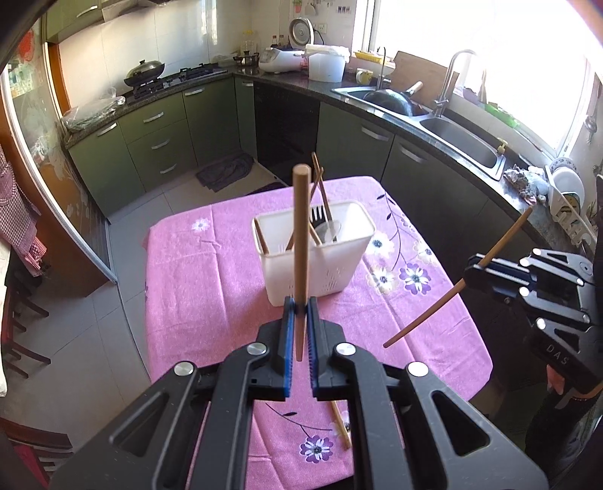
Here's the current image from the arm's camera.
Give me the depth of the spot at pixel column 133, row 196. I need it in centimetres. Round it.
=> 143 centimetres, roughly.
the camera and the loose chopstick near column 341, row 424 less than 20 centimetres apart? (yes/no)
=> no
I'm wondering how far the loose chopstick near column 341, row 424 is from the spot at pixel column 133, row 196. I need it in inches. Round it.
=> The distance is about 75 inches.
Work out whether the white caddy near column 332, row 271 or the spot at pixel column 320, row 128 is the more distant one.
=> It would be the spot at pixel column 320, row 128.
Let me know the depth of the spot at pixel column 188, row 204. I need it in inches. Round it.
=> The spot at pixel column 188, row 204 sits about 61 inches away.
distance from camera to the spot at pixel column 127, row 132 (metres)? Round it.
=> Maybe 1.08 metres.
